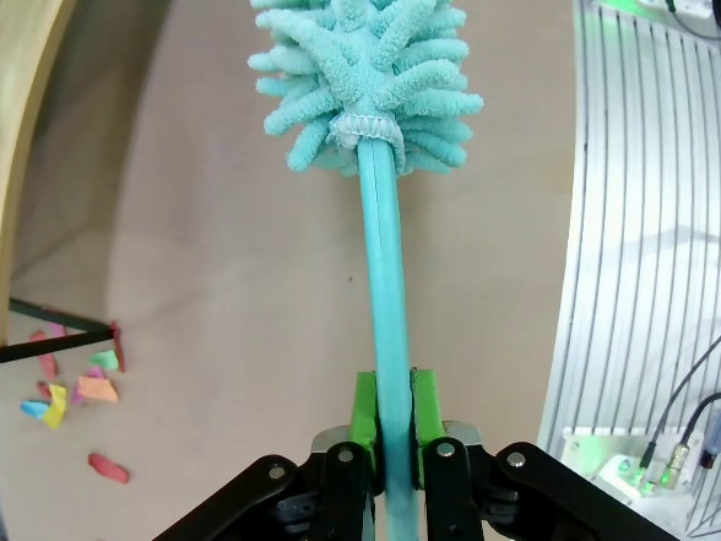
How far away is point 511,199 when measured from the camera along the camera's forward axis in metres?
0.359

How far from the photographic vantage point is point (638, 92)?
0.496m

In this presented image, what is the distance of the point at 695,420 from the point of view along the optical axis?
0.428m

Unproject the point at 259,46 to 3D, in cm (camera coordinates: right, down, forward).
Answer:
(-9.4, -20.8, 36.9)

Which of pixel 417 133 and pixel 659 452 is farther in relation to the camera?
pixel 659 452

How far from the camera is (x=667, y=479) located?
418 mm

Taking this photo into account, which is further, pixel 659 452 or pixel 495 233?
pixel 659 452

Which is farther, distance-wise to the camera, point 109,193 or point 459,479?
point 109,193

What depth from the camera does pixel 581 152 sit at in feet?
1.642

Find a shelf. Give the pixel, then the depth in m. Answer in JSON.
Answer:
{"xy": [7, 128], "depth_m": 0.212}

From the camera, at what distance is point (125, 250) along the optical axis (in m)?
0.373

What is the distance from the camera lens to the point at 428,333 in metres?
0.361

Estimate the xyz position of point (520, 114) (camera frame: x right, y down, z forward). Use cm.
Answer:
(14.1, -13.8, 36.0)

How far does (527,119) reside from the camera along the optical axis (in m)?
0.359

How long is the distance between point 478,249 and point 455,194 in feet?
0.163

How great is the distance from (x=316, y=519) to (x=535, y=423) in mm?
328

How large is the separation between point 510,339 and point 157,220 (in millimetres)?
326

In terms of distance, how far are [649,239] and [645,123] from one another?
0.530 feet
